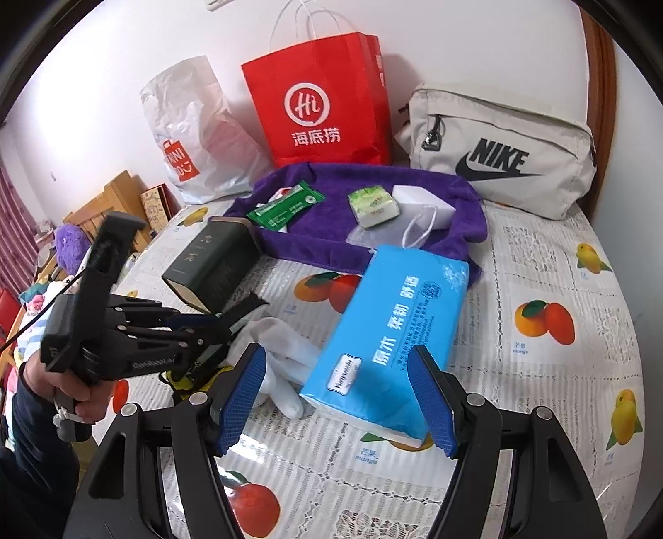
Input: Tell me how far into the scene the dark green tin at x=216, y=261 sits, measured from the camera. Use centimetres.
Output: 27.4 centimetres.
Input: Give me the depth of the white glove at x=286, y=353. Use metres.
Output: 0.196 metres.
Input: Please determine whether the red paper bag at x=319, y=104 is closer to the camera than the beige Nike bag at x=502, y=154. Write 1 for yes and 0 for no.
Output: 0
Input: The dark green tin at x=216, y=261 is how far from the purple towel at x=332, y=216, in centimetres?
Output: 18.3 centimetres.
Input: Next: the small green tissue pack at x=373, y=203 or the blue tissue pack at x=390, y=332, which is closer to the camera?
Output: The blue tissue pack.
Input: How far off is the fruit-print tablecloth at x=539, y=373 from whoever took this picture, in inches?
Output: 6.7 inches.
